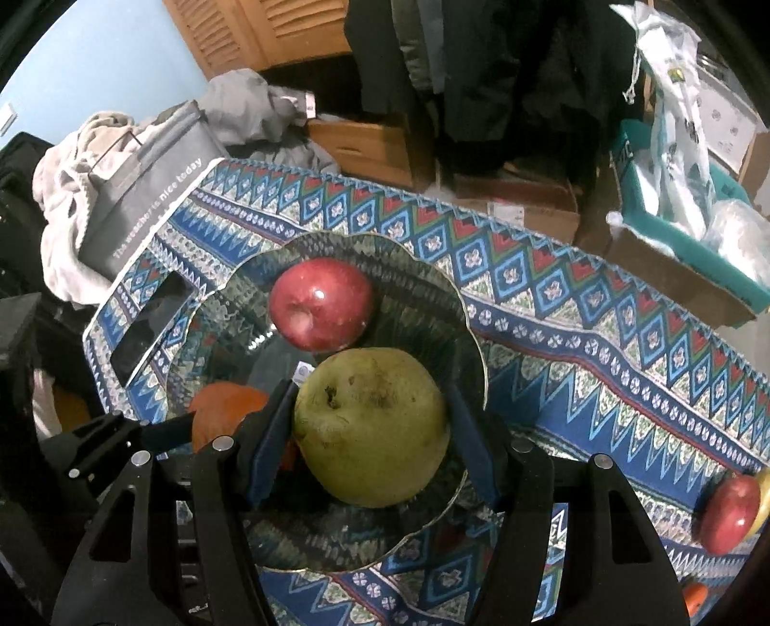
Q1. Which one is closer to the lens, the big yellow-green pear at (370,411) or the red apple at (322,301), in this image?
A1. The big yellow-green pear.

Q2. How wide is the red apple at (322,301), for grasping purposes?
A2. 7.1 centimeters.

